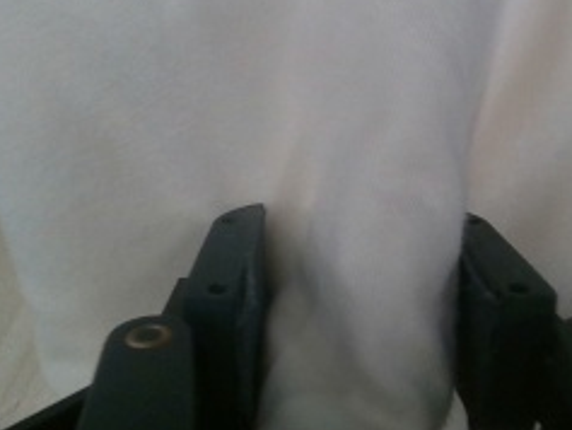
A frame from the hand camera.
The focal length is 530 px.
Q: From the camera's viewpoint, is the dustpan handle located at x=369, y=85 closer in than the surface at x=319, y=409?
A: This photo doesn't show any dustpan handle.
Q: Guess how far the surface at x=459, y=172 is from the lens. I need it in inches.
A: Seen from the camera, the surface at x=459, y=172 lies at a depth of 3.9 in.
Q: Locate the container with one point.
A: I can't spot any container.
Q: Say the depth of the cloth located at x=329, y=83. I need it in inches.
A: From the viewpoint of this photo, the cloth located at x=329, y=83 is 4.3 in away.
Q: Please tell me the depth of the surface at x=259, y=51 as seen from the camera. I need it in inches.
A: The range from the camera to the surface at x=259, y=51 is 4.5 in.
